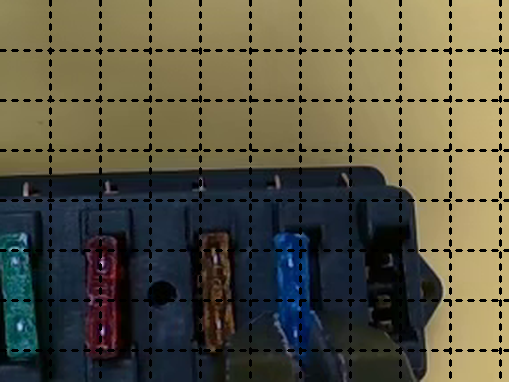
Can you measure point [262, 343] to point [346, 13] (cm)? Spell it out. ten centimetres
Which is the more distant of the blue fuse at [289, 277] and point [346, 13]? point [346, 13]
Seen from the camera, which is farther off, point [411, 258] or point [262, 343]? point [411, 258]
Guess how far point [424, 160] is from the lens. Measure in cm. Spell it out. sixteen centimetres
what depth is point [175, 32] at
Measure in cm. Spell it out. sixteen centimetres
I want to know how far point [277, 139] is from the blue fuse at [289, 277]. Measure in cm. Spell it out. five centimetres
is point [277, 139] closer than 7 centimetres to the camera nope
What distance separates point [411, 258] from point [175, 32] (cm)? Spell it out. seven centimetres
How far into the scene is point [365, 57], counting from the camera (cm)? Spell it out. sixteen centimetres
